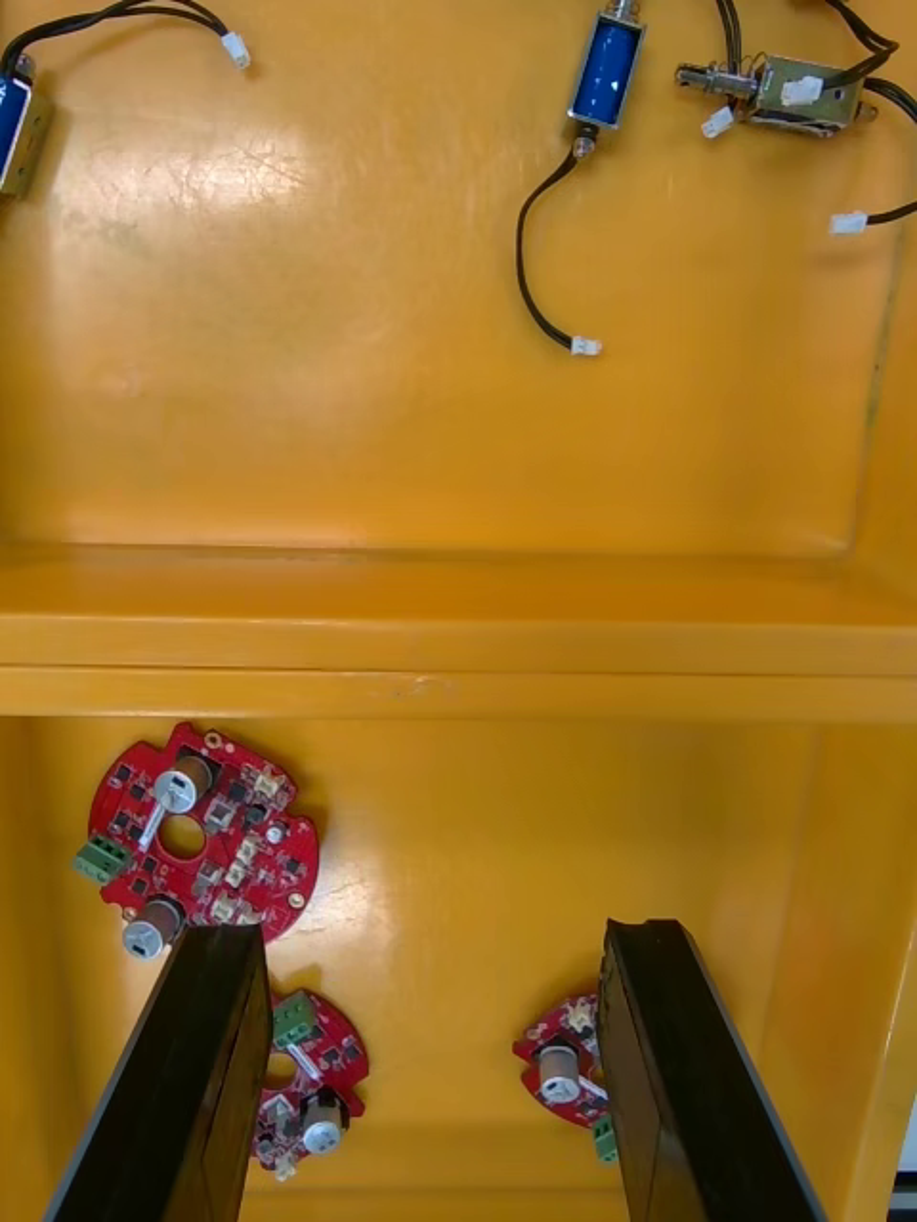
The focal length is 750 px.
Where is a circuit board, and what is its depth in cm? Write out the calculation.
Location: (253, 854)
Edge pixels: (92, 803), (318, 867)
Size in the image = √((318 - 92)² + (867 - 803)²) = 235 px
Physical size ≈ 9.1 cm
Distance = focal length × physical size / size in the image = 750 × 9.1 / 235 = 29.0 cm
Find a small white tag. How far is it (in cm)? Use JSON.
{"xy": [721, 121], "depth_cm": 22.0}
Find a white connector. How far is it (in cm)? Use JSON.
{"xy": [237, 48], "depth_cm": 21.4}
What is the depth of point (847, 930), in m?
0.272
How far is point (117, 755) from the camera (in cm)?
28.4
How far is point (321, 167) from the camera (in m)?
0.231
